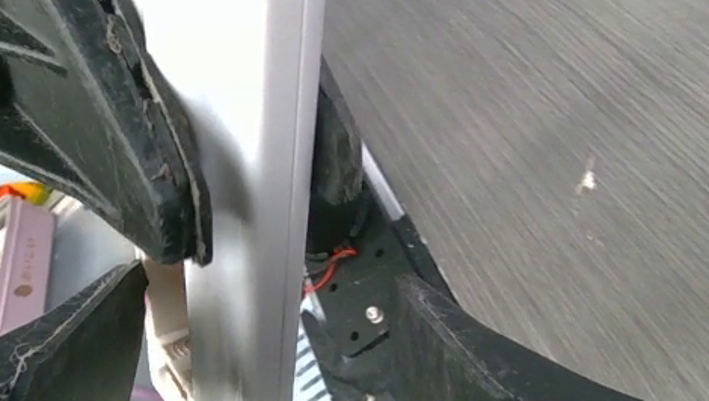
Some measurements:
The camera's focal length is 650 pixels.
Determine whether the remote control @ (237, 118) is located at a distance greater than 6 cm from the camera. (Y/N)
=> Y.
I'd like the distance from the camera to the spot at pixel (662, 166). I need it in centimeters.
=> Estimated at 36.3 cm.
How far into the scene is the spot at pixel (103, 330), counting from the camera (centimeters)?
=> I'd say 11.0 cm.
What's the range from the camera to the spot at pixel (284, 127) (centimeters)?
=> Estimated at 9.5 cm.
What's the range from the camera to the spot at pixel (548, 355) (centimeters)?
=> Approximately 35.7 cm.
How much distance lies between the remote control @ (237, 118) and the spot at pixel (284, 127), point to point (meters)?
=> Around 0.007 m.
